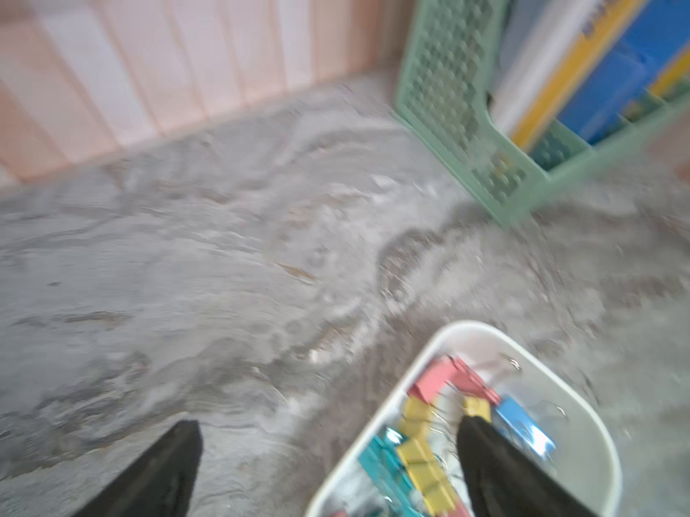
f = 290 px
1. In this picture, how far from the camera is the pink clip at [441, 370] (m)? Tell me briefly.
Looks like 0.286m.
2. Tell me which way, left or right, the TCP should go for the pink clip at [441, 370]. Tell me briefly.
Hmm, right.
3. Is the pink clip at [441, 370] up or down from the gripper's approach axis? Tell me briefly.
Move down.
